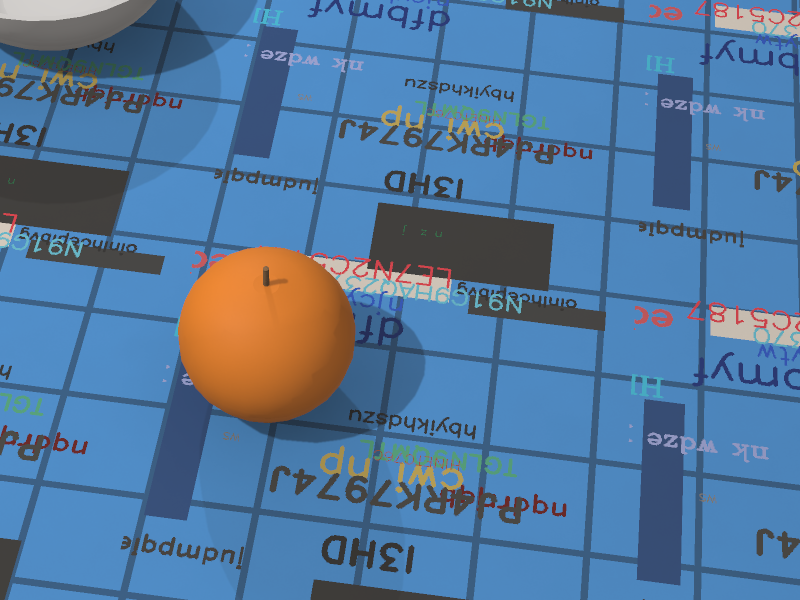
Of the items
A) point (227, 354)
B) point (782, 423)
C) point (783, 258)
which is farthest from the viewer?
point (783, 258)

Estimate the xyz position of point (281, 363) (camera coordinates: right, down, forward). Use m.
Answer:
(-0.047, 0.025, 0.699)

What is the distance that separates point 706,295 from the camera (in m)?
0.802

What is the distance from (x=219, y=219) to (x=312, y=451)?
0.444 feet

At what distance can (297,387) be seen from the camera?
27.82 inches

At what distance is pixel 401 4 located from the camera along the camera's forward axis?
0.911 meters

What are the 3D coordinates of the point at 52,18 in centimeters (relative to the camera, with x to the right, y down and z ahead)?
(-16.3, -13.2, 81.8)

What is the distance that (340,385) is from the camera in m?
0.761

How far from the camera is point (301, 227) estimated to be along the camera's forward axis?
0.815 meters

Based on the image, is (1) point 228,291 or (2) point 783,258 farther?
(2) point 783,258

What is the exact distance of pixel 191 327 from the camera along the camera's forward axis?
2.333 feet

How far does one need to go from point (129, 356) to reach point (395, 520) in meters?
0.141

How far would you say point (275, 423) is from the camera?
74.7 centimetres

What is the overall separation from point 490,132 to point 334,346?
0.630ft

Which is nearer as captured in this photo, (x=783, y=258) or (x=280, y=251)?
(x=280, y=251)

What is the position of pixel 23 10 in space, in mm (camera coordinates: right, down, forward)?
(-192, -147, 888)

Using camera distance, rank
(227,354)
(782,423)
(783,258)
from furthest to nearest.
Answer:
(783,258)
(782,423)
(227,354)

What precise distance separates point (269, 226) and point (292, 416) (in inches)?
4.89

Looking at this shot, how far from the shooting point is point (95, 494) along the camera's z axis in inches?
28.40

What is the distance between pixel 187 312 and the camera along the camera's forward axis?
2.351 ft

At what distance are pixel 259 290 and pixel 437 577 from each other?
0.136 m
